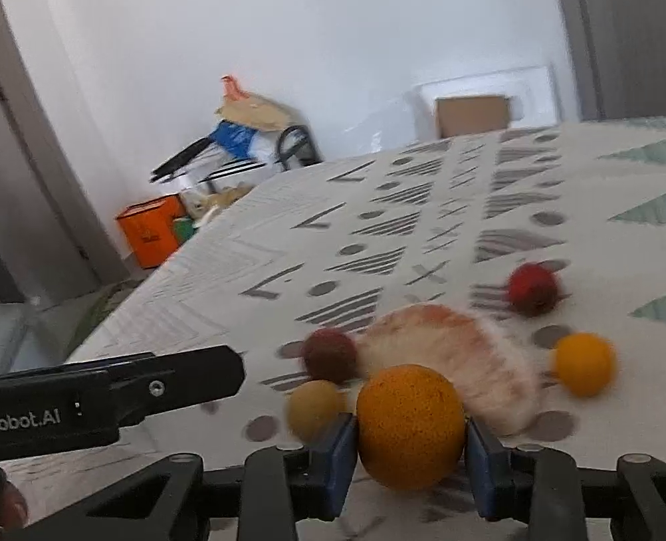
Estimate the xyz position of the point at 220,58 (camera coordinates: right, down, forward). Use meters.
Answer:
(-0.473, -0.846, 1.833)

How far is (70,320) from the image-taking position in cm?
250.8

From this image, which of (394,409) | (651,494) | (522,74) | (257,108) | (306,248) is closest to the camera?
(651,494)

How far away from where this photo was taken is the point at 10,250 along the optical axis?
2.722m

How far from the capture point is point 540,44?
4.356 ft

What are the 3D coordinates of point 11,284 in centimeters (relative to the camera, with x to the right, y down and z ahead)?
(-214.3, 4.4, 278.3)

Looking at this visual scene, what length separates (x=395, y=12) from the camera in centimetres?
147.3

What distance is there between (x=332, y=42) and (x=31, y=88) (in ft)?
5.396

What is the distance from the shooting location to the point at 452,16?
140.1 cm

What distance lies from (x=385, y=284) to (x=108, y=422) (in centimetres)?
16.4

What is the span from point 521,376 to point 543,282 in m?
0.049

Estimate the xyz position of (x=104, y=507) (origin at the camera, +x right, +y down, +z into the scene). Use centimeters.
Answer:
(-4.1, 3.9, 7.2)

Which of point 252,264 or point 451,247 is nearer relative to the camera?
point 451,247

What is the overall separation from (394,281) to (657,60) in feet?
4.733

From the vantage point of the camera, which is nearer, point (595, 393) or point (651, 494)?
point (651, 494)

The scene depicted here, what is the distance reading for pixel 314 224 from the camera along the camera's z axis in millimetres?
376

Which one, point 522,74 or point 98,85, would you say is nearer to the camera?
point 522,74

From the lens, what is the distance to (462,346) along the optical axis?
187 millimetres

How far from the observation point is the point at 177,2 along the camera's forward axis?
5.737ft

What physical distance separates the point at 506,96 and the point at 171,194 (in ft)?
4.787

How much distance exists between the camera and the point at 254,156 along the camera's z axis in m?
1.749

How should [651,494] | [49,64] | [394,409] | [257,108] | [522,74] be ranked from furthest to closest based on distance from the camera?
[49,64] > [257,108] > [522,74] > [394,409] > [651,494]

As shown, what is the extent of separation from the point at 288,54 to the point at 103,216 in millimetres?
1410
